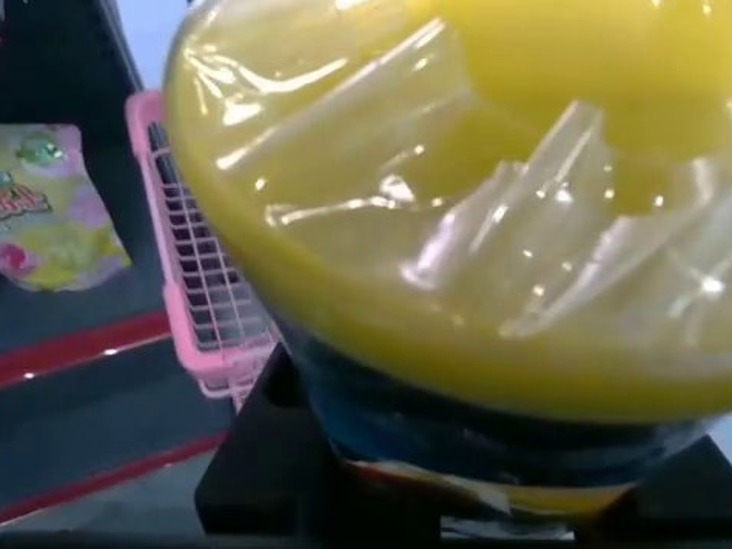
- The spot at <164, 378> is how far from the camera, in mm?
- 981mm.
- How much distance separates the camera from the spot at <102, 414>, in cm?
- 94.9cm.
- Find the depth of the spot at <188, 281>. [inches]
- 17.2in.
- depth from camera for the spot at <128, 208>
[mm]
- 683mm.
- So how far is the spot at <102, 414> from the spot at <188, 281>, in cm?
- 65.3cm.
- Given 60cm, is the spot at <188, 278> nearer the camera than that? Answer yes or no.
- Yes.
